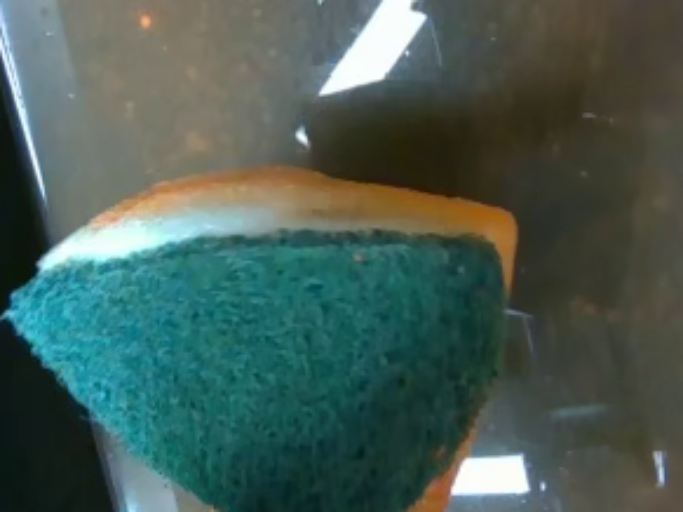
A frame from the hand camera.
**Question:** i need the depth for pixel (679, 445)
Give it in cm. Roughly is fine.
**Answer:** 16 centimetres

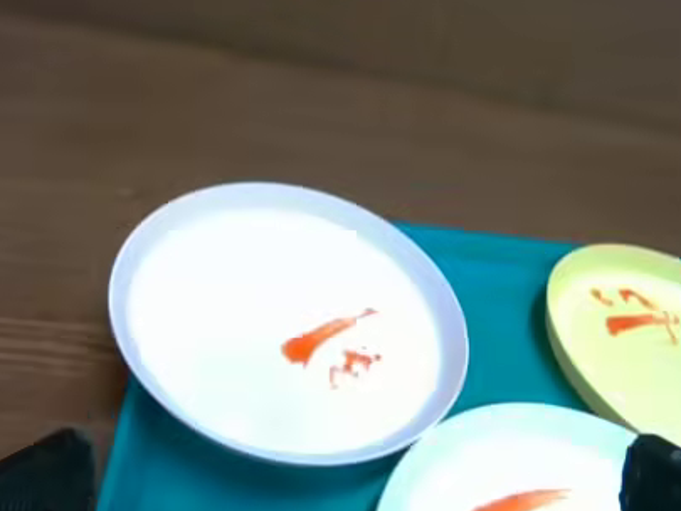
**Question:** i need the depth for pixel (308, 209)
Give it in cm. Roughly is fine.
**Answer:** 34 centimetres

